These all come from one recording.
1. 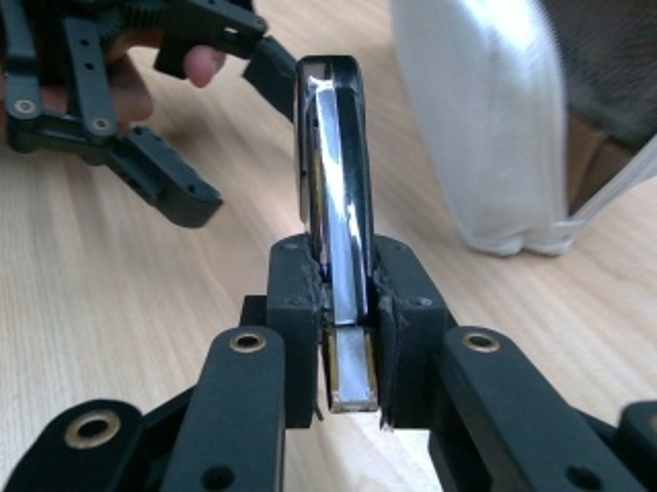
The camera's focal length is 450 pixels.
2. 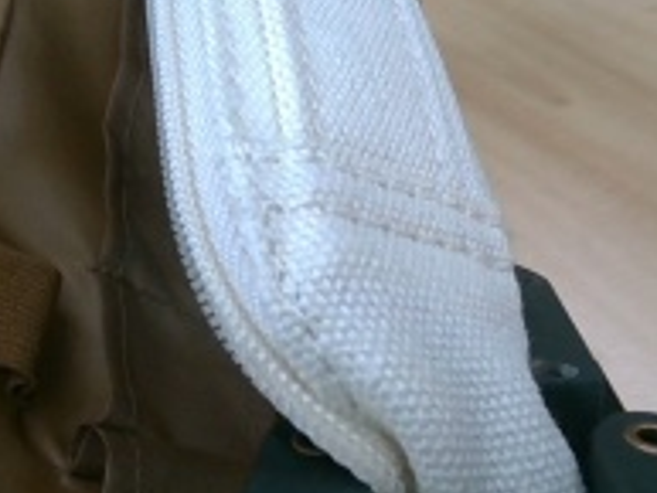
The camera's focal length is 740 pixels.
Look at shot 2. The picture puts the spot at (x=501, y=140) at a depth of 0.241 m.
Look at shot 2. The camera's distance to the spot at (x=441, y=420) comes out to 0.068 m.
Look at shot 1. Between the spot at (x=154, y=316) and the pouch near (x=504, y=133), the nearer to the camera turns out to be the pouch near (x=504, y=133).
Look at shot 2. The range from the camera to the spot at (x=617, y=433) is 0.071 m.
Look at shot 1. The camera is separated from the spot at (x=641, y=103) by 0.156 m.
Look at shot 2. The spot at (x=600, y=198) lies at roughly 0.213 m from the camera.
